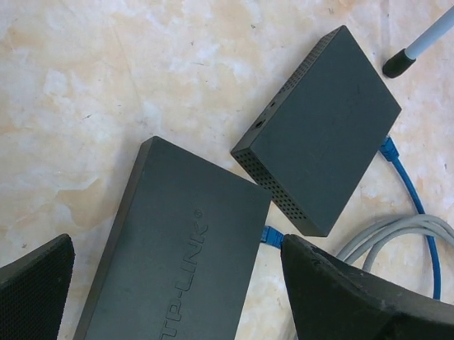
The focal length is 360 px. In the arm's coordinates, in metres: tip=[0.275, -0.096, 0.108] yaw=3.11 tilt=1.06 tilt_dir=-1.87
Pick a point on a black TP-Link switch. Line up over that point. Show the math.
Black TP-Link switch: at (153, 337)
Going straight down, the gripper lands at: (127, 243)
Gap right in the image ≈ 0.018 m
Gap up in the image ≈ -0.056 m
Image right, in the arm's axes = (cos(yaw), sin(yaw)) = (cos(3.11), sin(3.11)) = (-1.000, 0.032)
Image up, in the arm's axes = (-sin(yaw), cos(yaw)) = (-0.032, -1.000)
Move = gap right * image right + gap up * image up = 0.018 * (-1.000, 0.032) + (-0.056) * (-0.032, -1.000) = (-0.016, 0.057) m
New position = tip + move = (0.275, -0.096) + (-0.016, 0.057) = (0.259, -0.039) m
Distance to move = sqrt((-0.016)^2 + 0.057^2) = 0.059 m
Lined up already (within 0.02 m)? 0.059 >= 0.02, so no
